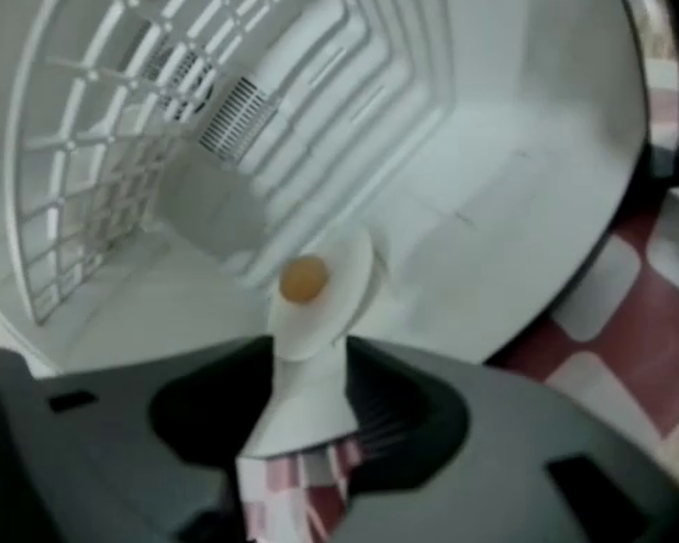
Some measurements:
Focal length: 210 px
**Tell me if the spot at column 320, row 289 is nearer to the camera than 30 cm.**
Yes.

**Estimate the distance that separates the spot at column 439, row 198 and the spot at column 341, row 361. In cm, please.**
About 14.7 cm.

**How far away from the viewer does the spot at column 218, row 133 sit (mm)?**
About 173 mm.

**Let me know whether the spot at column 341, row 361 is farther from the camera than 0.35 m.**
No.

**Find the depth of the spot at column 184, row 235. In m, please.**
About 0.228 m.

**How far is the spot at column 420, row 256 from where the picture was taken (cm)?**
About 15.2 cm.

